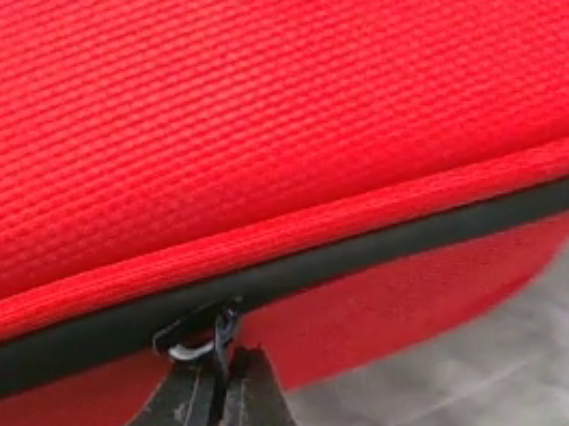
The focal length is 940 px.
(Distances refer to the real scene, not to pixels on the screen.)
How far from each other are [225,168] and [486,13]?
4.1 centimetres

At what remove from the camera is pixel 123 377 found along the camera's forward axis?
142mm

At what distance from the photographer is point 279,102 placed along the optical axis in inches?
4.62

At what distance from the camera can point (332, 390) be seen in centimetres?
20.8

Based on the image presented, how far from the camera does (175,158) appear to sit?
0.11 m

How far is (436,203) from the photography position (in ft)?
0.39

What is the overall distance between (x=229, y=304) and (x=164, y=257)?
0.037ft

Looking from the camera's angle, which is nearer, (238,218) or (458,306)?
(238,218)

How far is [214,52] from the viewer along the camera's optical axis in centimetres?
11.9

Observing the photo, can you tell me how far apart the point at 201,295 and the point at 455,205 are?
3.4 cm

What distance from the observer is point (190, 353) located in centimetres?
12.3

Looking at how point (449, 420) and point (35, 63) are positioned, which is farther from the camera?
point (449, 420)

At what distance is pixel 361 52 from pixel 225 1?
0.02 meters

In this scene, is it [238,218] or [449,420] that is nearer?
[238,218]

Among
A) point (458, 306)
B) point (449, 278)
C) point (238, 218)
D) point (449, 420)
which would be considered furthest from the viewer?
point (449, 420)

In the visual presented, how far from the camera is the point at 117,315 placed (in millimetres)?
114

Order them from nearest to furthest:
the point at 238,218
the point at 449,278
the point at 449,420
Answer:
the point at 238,218
the point at 449,278
the point at 449,420

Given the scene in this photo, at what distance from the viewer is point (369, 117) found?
118 millimetres

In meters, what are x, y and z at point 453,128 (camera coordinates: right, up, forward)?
(0.021, 0.011, 0.119)

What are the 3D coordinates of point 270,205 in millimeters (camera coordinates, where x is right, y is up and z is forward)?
(-2, 1, 115)

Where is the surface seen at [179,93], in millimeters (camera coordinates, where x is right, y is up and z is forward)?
(-13, 15, 117)
